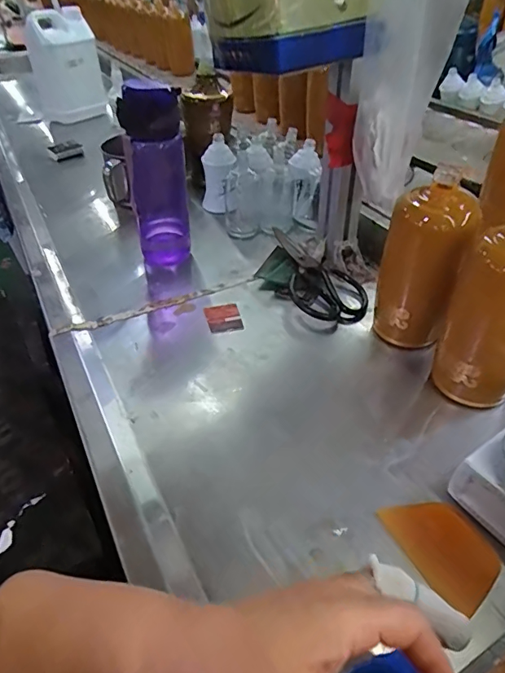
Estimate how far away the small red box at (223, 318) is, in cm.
55.0
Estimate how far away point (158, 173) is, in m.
0.554
